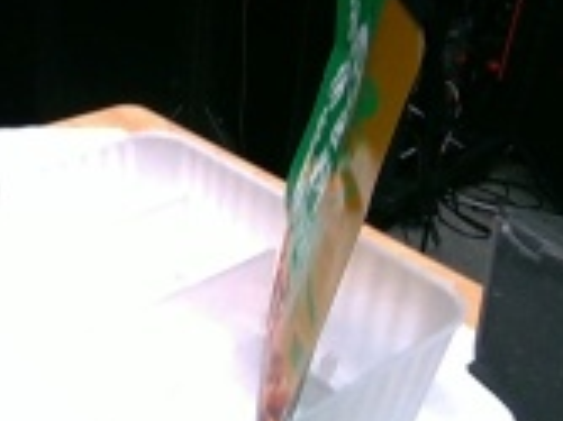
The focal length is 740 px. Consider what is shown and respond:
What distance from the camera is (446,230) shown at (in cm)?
199.6

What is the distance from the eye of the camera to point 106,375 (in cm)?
33.1

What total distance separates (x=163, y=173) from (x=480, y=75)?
5.946 feet

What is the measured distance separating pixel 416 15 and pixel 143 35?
60.1cm

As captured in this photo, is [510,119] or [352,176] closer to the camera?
[352,176]

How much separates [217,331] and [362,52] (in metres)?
0.18

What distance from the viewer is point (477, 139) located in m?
2.22

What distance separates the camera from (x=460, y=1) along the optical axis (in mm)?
1954

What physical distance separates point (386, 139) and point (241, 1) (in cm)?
147.2

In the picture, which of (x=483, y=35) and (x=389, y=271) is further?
(x=483, y=35)

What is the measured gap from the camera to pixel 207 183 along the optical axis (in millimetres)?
457

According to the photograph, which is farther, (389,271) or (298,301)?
(389,271)

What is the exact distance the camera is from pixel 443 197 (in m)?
2.06

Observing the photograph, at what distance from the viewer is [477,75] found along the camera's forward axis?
212.8cm

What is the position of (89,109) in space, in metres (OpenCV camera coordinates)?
(-0.417, -0.221, 1.547)

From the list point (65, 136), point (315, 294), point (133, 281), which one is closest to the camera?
point (315, 294)

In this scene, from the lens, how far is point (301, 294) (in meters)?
0.27

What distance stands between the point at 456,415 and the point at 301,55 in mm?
1519

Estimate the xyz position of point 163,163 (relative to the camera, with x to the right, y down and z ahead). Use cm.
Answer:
(-7.5, -3.0, 46.1)

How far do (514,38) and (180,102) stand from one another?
1.02 metres

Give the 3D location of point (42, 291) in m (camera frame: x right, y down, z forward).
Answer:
(-0.129, 0.044, 0.383)

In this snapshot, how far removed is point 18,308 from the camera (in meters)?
0.38

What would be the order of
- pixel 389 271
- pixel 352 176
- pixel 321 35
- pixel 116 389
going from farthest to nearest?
pixel 321 35 → pixel 389 271 → pixel 116 389 → pixel 352 176
